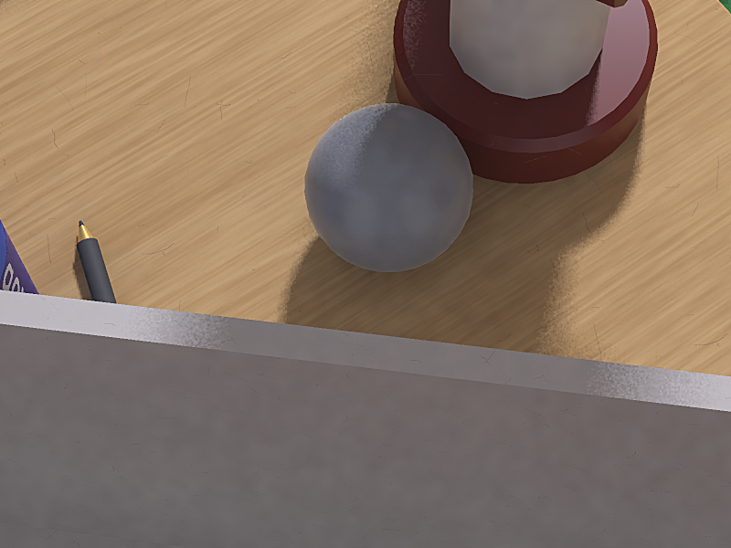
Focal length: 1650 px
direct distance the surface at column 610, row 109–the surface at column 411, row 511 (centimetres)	20.7
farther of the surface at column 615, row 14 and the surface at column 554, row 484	surface at column 615, row 14
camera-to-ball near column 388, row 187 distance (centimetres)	62.0
